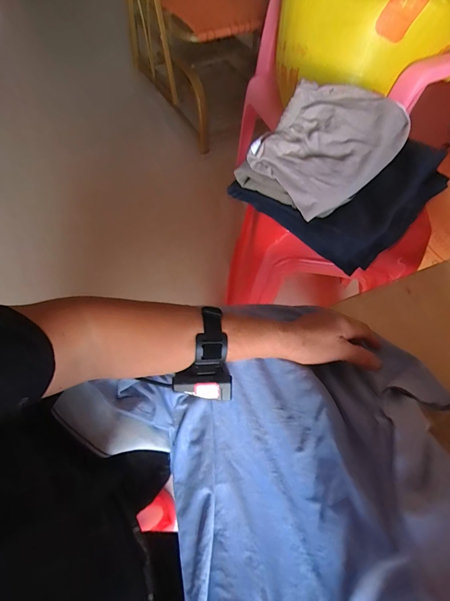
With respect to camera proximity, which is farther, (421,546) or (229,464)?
(229,464)

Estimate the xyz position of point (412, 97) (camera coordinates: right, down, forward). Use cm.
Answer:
(41.6, -45.0, 72.2)

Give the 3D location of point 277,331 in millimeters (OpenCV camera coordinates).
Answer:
(62, 36, 381)

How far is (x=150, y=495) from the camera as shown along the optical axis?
1.611ft

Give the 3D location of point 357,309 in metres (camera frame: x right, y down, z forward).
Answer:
(0.220, 0.015, 0.542)

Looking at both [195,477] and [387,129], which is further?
[387,129]

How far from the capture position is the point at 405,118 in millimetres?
586

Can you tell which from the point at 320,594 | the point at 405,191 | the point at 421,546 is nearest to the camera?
the point at 421,546

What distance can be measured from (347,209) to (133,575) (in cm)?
55.0

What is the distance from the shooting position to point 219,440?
39.6 cm

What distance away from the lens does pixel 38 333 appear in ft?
0.952

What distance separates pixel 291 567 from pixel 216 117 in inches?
66.66

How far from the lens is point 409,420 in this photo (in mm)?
317

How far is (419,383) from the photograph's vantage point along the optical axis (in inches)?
16.35

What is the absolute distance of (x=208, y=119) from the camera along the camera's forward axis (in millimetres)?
1561

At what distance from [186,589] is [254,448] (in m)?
0.153

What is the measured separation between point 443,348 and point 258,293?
343mm

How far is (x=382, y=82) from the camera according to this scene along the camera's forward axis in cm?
73.5

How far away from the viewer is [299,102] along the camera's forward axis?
1.867 ft

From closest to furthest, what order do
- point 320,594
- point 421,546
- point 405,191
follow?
point 421,546
point 320,594
point 405,191

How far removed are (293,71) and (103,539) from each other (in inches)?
38.33

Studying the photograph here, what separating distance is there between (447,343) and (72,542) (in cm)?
52.6

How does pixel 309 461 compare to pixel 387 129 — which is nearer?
pixel 309 461
